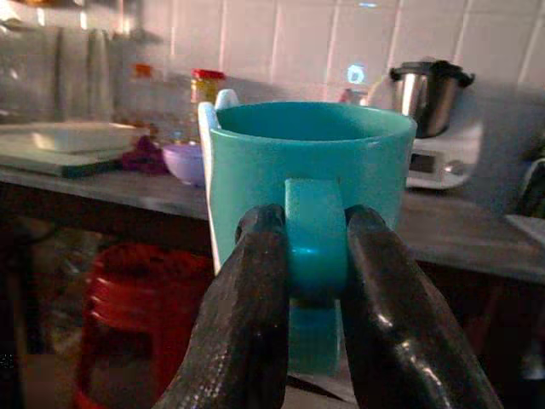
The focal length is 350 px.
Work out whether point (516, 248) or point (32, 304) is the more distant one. In terms of distance to the camera, between point (516, 248) and point (32, 304) the larger belongs to point (32, 304).
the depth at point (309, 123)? Looking through the camera, point (309, 123) is about 18.4 cm away.
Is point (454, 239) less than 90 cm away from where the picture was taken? Yes
